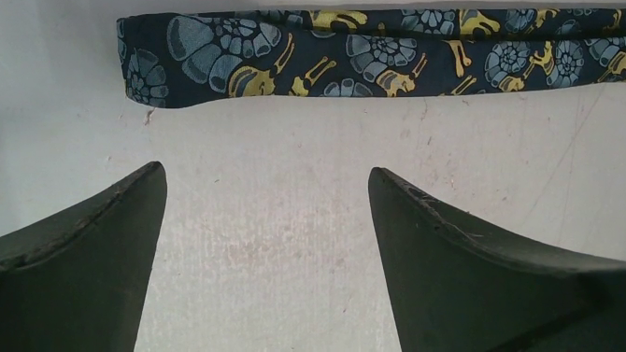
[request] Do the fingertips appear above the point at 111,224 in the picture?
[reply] Yep.
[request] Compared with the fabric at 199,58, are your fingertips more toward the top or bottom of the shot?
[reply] Bottom.
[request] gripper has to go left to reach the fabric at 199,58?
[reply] Yep.
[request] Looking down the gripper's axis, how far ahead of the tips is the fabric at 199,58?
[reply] Around 3.6 centimeters.
